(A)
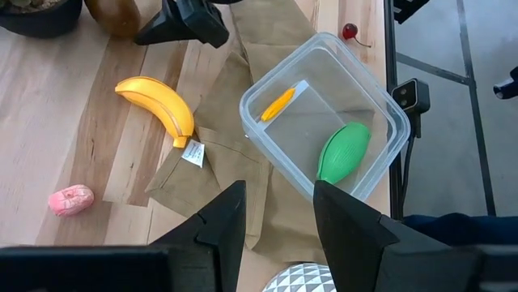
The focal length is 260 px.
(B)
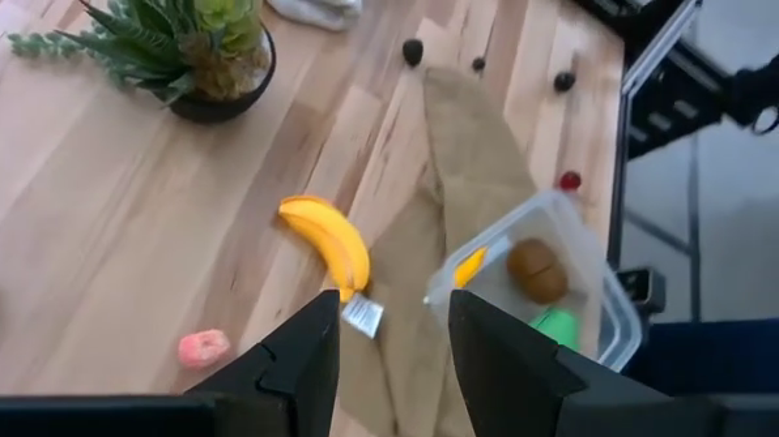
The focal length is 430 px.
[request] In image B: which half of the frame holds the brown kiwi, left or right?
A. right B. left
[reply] A
